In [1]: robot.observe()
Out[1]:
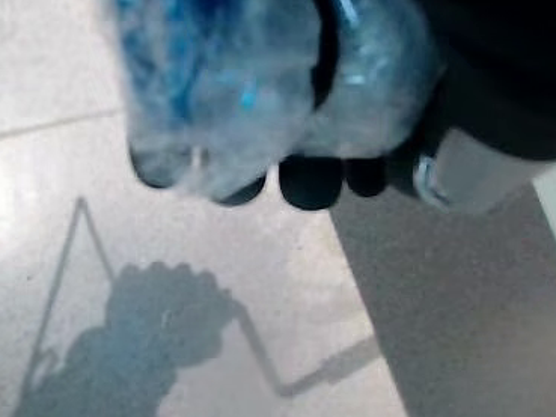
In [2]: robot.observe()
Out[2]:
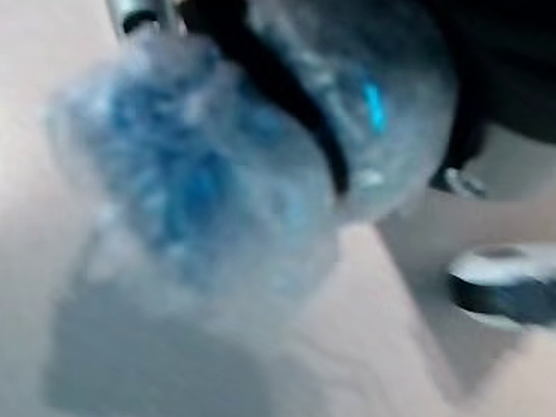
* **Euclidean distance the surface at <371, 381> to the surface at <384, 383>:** 17 millimetres.
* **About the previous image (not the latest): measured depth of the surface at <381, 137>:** 93 millimetres.
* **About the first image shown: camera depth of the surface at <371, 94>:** 86 millimetres.
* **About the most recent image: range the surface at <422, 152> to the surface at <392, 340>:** 442 millimetres.
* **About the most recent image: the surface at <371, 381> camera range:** 474 millimetres.
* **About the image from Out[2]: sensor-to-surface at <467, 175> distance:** 102 millimetres.
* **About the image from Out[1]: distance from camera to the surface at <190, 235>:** 444 millimetres.
